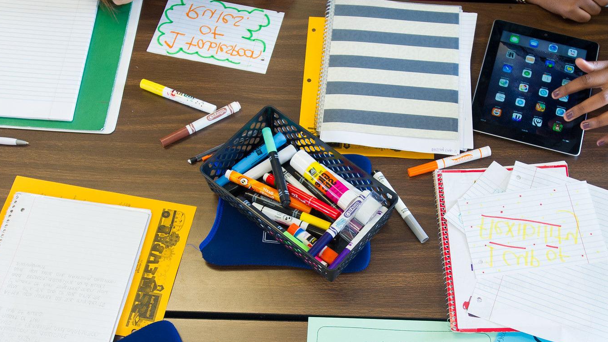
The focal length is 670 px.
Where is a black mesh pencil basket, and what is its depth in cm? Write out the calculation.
Pixel: (313, 151)
Edges: (228, 140), (378, 230)
Size in the image = √((378 - 228)² + (230 - 140)²) = 175 px
Actual size ≈ 25.9 cm
Depth = focal length · actual size / size in the image = 670 · 25.9 / 175 = 99.2 cm
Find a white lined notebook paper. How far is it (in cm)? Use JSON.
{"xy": [53, 289], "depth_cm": 95.9}
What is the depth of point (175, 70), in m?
1.128
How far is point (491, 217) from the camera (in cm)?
103.2
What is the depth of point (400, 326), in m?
0.973
